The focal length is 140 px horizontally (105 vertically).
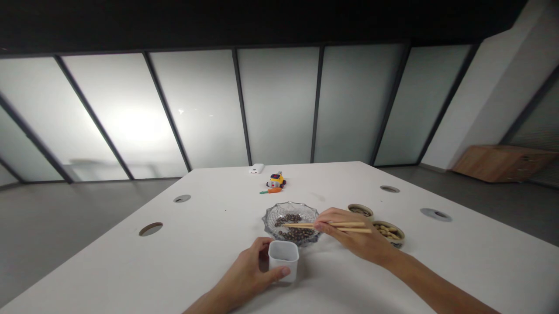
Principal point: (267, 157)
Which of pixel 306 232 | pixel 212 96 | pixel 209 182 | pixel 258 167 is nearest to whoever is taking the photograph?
pixel 306 232

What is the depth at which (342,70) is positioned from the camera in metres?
1.595

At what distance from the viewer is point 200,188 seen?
2.320 ft

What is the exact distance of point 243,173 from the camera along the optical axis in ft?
2.804

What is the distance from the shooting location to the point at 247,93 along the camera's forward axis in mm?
1729

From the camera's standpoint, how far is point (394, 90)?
171.4 cm

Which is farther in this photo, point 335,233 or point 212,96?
point 212,96

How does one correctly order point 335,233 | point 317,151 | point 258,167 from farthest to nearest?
point 317,151 > point 258,167 > point 335,233

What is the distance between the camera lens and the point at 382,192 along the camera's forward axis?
603 mm

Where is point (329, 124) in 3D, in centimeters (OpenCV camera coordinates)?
(90.5, -64.0, 197.4)

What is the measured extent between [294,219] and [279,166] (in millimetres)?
535

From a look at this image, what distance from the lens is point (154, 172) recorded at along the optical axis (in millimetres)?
2642

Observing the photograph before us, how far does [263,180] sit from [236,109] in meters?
1.536

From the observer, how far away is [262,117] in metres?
1.885

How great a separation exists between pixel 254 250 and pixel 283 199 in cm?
29.7

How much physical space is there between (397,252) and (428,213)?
16.70 inches

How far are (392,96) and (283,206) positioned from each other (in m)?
2.425

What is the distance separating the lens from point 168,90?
1.694m

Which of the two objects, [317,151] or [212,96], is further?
[317,151]

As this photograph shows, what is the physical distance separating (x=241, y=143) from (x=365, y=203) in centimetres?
178.3

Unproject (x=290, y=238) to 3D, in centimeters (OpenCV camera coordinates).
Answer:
(6.5, 30.1, 38.3)

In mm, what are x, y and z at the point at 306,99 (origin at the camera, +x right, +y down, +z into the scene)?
(502, -1008, 1771)

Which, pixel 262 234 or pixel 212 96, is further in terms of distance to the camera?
pixel 212 96
